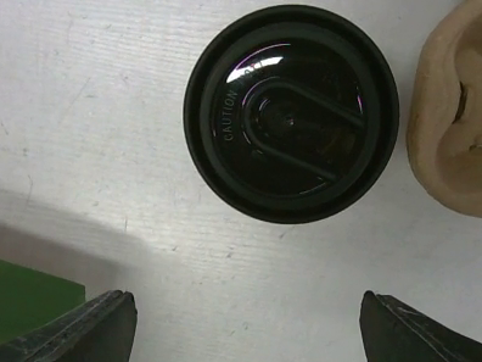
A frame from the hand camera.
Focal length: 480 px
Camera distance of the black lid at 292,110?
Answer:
0.187m
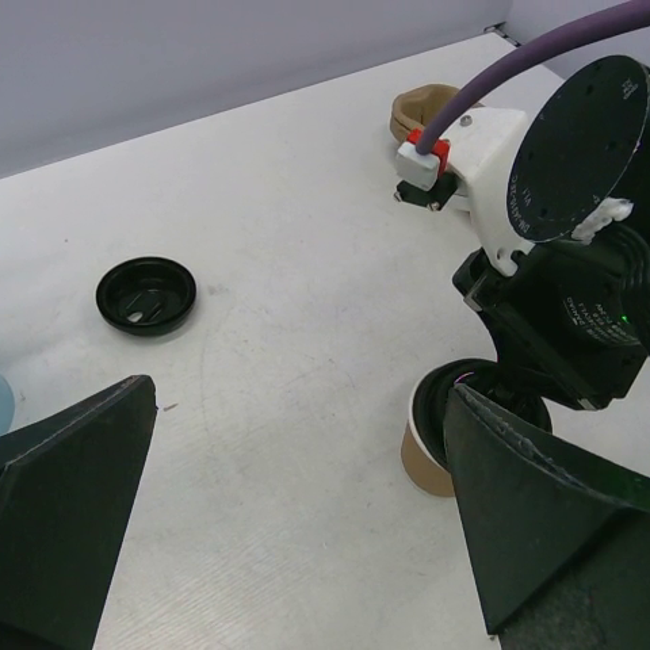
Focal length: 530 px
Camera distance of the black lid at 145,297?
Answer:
0.505m
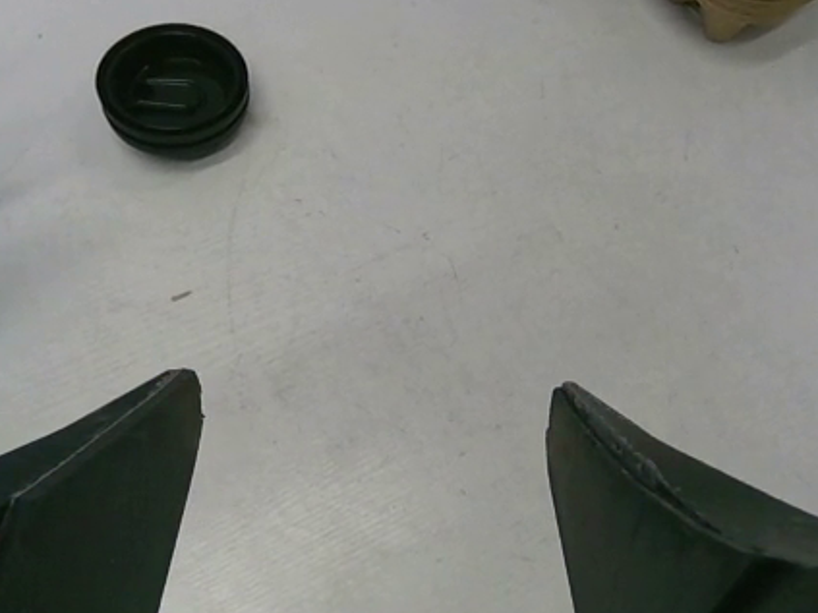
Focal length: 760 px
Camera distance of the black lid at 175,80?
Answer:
0.475m
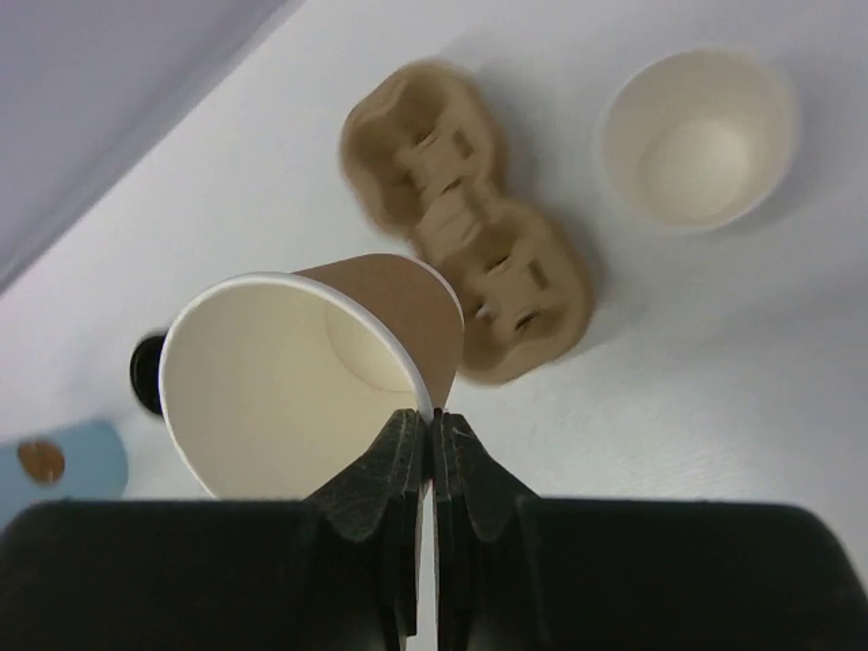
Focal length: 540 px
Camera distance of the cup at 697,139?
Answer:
0.330m
